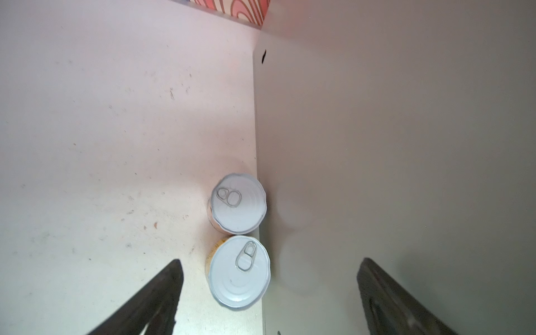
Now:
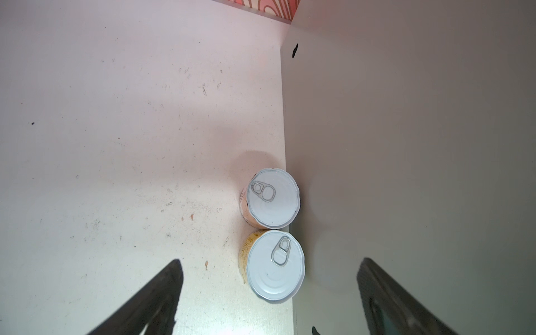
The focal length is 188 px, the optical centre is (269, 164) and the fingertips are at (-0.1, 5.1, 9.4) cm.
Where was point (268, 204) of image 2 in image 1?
[233, 209]
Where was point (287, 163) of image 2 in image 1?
[258, 168]
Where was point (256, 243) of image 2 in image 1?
[220, 250]
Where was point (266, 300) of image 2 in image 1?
[229, 307]
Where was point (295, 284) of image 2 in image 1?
[260, 289]
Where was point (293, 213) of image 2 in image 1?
[259, 217]
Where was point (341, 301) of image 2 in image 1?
[311, 305]
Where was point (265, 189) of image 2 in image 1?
[230, 194]
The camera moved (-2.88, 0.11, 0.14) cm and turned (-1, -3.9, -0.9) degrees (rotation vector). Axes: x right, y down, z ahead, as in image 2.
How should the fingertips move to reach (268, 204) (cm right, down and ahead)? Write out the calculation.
Same point in image 1: (233, 209)
Lens distortion: small
Corrected for the turn = (233, 209) rotated by (1, 3.9, 0.9) degrees = (246, 205)
Shift in x = 246 - 268 = -22 px
Pixels from centre = 246 - 269 = -23 px
Depth = (focal length * move right - pixels from centre * move ahead) / shift = (188 * (-2.88) - (-23) * 0.14) / (-22) = (-541.44 - (-3.22)) / (-22) = -538.22 / (-22) = 24.5 cm
Right of the camera ≈ -0.2 cm
Down from the camera ≈ 4.8 cm
From the fingertips = (right, down, depth) - fingertips = (-0.2, 4.8, 24.5) - (-0.1, 5.1, 9.4) = (-0.1, -0.3, 15.1) cm
Would closing now pinch that exact spot? no
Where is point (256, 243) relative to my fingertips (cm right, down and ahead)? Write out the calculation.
Same point in image 1: (220, 250)
Lens distortion: small
Corrected for the turn = (220, 250) rotated by (1, 3.9, 0.9) degrees = (232, 244)
Shift in x = 232 - 256 = -24 px
Pixels from centre = 232 - 269 = -37 px
Depth = (focal length * move right - pixels from centre * move ahead) / shift = (188 * (-2.88) - (-37) * 0.14) / (-24) = (-541.44 - (-5.18)) / (-24) = -536.26 / (-24) = 22.3 cm
Right of the camera ≈ -1.6 cm
Down from the camera ≈ 8.8 cm
From the fingertips = (right, down, depth) - fingertips = (-1.6, 8.8, 22.3) - (-0.1, 5.1, 9.4) = (-1.5, 3.7, 12.9) cm
Would closing now pinch that exact spot? no
